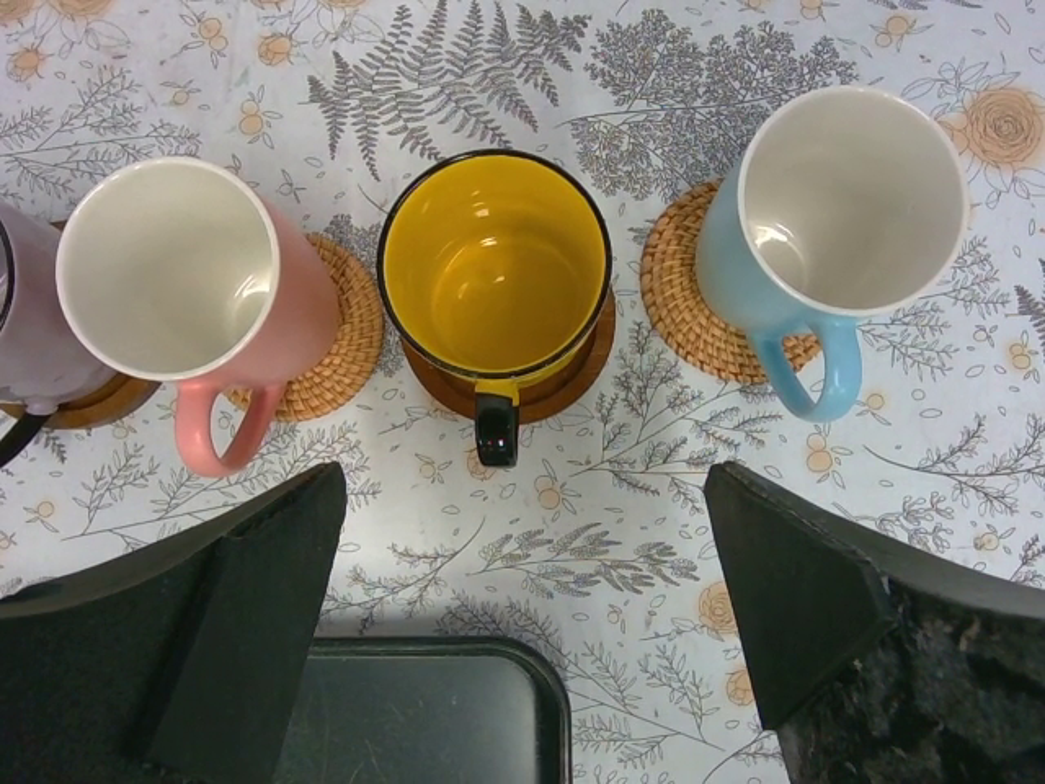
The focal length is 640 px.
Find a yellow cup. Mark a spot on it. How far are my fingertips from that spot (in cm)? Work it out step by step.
Where the fingertips would meet: pixel (525, 479), depth ≈ 14.9 cm
Yellow cup: pixel (495, 260), depth ≈ 32.4 cm
Ahead = object depth − fingertip depth = 32.4 − 14.9 = 17.5 cm
Right of the fingertips ≈ -1.6 cm
Down from the fingertips ≈ -8.9 cm
Straight-line distance = √(ahead² + right² + down²) = √(17.5² + (-1.6)² + (-8.9)²) = 19.7 cm
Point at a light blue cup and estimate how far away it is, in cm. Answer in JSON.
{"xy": [840, 216], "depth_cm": 28.1}
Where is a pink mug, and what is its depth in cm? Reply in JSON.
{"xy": [190, 285], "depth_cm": 29.1}
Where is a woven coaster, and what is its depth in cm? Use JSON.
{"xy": [702, 338], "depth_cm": 32.4}
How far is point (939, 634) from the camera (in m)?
0.066
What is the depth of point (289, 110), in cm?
34.4
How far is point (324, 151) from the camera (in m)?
0.342
